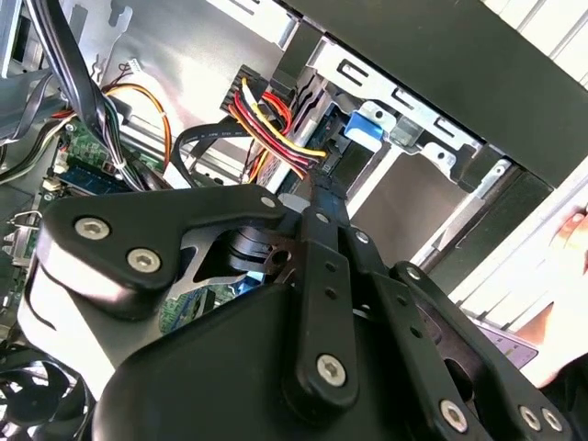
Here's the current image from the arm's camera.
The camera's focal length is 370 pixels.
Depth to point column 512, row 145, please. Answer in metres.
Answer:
0.15
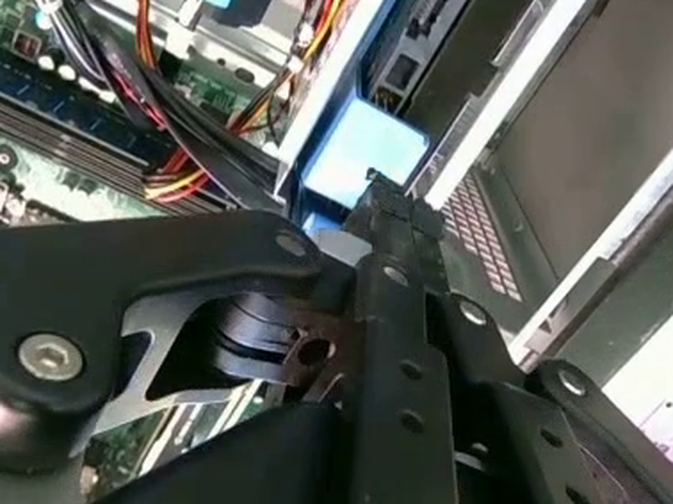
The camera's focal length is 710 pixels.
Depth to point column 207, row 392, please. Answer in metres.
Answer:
0.11
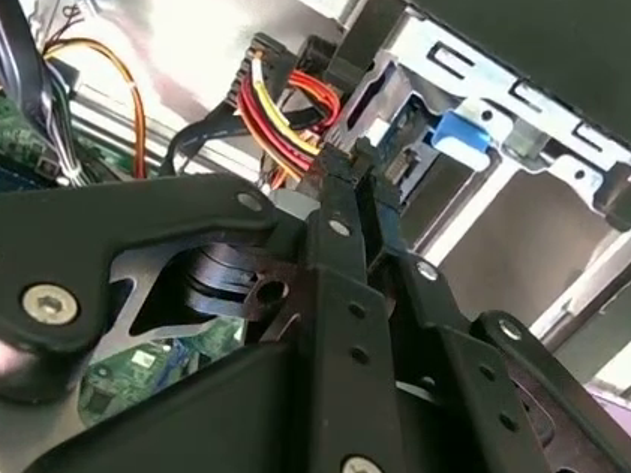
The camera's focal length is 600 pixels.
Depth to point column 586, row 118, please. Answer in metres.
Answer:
0.16
